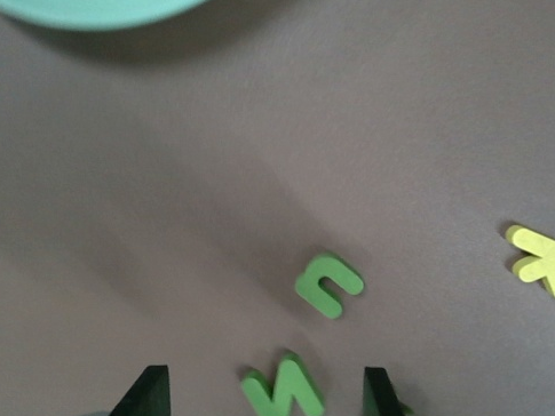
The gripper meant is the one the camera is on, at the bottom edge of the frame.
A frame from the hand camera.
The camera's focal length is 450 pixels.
fingertip plane to the zigzag green letter near (282, 390):
0.041 meters
required vertical fingertip shift to the U-shaped green letter near (319, 266), wrist frame:
up: 0.045 meters
side offset from the fingertips to the zigzag green letter near (282, 390):
right: 0.005 meters
fingertips to the U-shaped green letter near (319, 266) along approach axis:
0.034 meters
